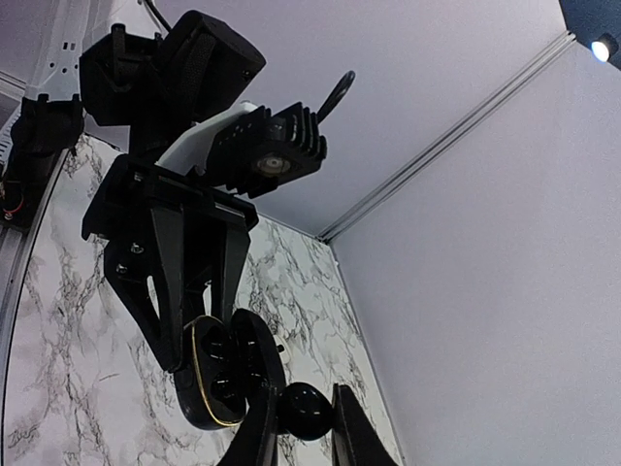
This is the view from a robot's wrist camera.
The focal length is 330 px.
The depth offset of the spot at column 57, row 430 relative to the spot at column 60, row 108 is -69 mm.
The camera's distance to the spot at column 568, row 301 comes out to 503 mm.
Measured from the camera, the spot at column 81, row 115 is 335 mm away.
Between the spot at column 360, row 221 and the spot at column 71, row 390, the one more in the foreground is the spot at column 71, row 390.
